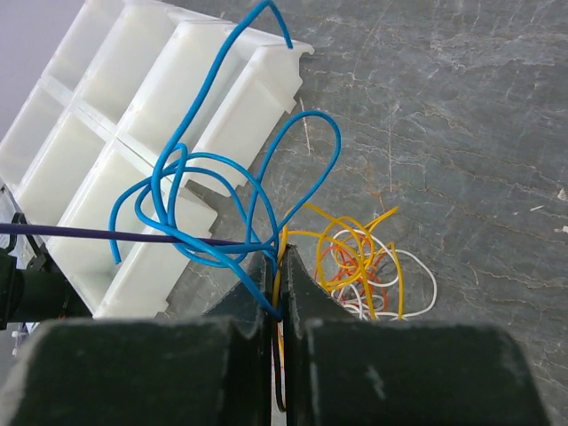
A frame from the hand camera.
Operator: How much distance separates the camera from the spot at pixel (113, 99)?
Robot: From the lens, the spot at pixel (113, 99) is about 44.7 cm away.
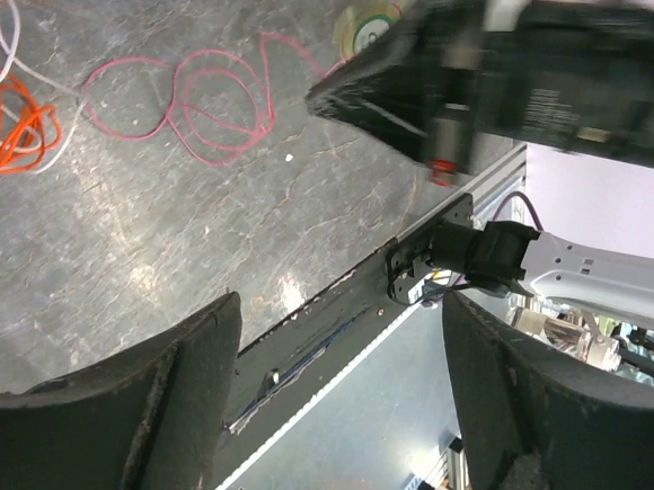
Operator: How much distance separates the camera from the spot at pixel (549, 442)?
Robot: From the lens, the spot at pixel (549, 442) is about 6.7 cm away.
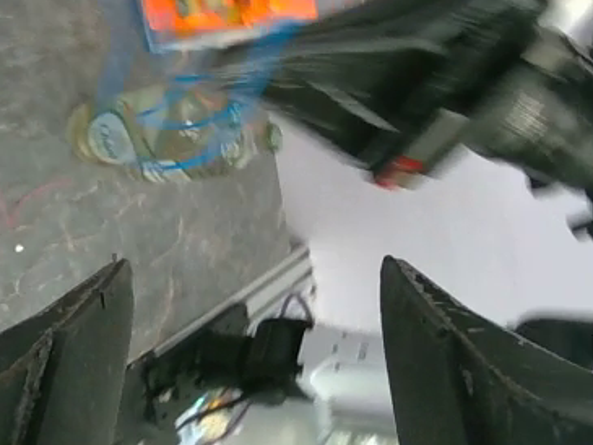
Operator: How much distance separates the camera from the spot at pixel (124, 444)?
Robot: From the lens, the spot at pixel (124, 444) is about 62.0 cm away.
